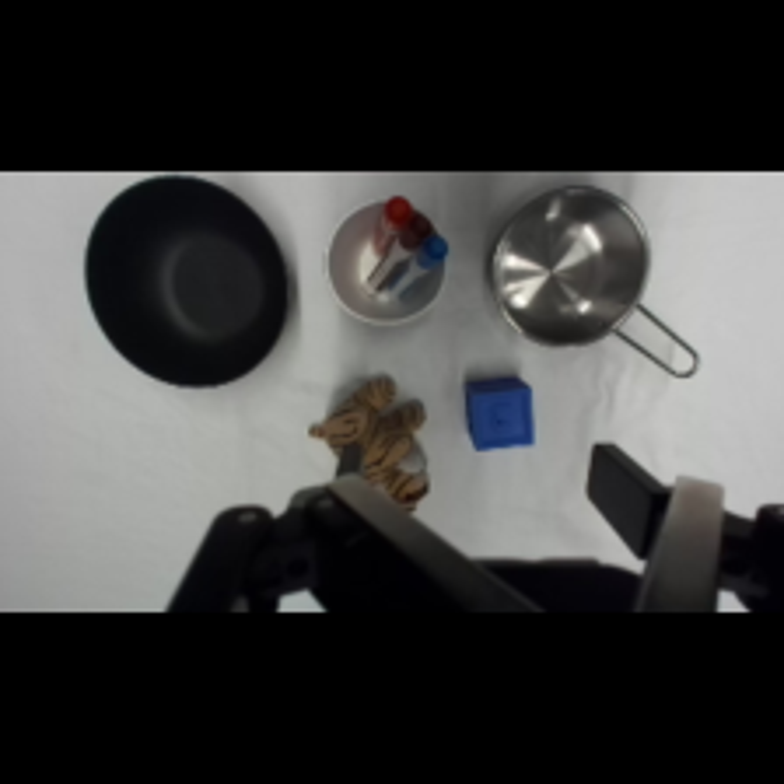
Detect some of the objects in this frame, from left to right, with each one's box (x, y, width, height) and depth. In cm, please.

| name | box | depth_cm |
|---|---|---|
| black bowl | [88, 178, 199, 210] | 43.1 |
| tiger plush toy | [312, 378, 118, 133] | 39.9 |
| white bowl | [326, 203, 118, 123] | 40.2 |
| red-capped bottle | [374, 196, 39, 63] | 29.6 |
| blue-capped bottle | [392, 234, 56, 64] | 30.8 |
| blue cube | [466, 378, 70, 74] | 39.9 |
| stainless steel pan | [494, 189, 206, 189] | 41.4 |

